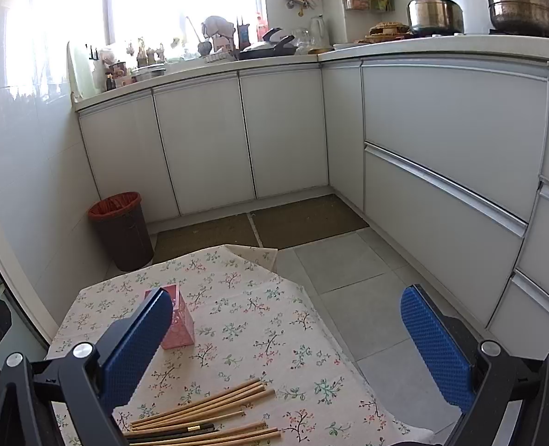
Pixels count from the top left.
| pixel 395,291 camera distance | 89 cm |
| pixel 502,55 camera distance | 35 cm |
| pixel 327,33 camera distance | 150 cm |
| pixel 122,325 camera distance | 8 cm |
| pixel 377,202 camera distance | 106 cm |
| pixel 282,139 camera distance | 135 cm |
